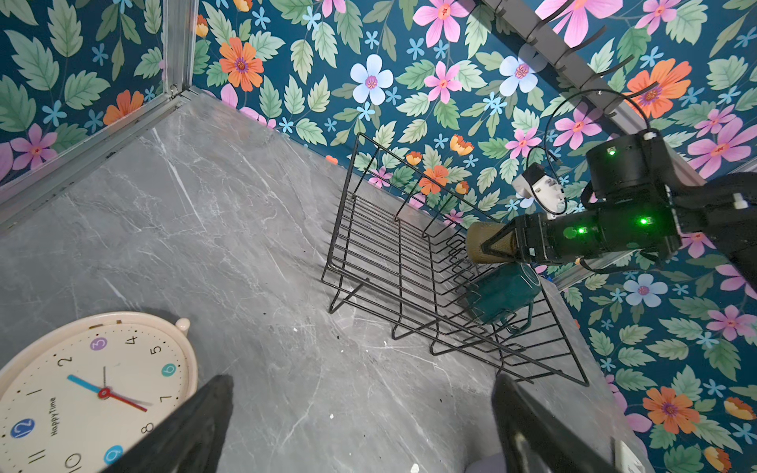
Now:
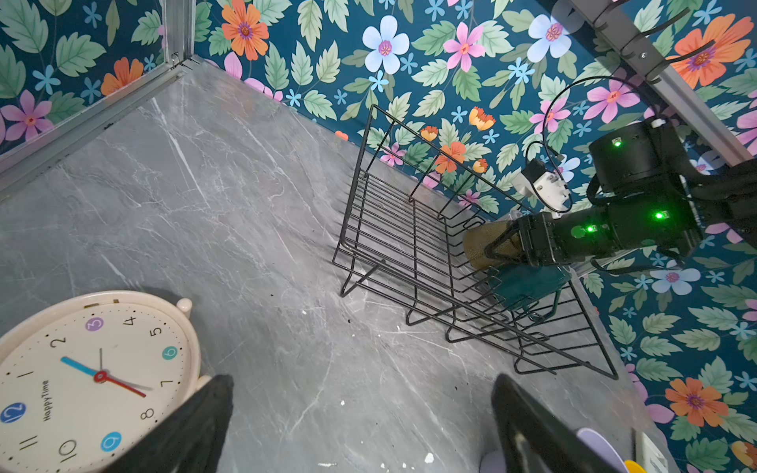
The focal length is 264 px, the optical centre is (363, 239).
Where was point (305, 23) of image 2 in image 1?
[298, 59]
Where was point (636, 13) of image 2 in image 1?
[591, 57]
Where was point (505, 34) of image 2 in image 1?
[479, 72]
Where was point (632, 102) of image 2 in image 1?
[595, 131]
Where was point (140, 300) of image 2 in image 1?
[141, 320]
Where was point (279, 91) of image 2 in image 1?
[273, 119]
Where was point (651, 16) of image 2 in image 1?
[604, 59]
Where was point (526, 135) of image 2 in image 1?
[503, 160]
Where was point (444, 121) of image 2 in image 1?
[427, 147]
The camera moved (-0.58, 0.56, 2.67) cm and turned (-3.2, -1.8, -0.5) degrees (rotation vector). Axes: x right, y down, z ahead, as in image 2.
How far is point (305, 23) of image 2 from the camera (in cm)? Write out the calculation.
In image 1: (298, 59)
Lens distortion: small, but non-square pixels can throw off triangulation
Estimated depth ≈ 48.8 cm
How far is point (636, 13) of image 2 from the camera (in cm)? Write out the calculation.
In image 1: (591, 57)
Lens distortion: small, but non-square pixels can throw off triangulation
Estimated depth ≈ 43.7 cm
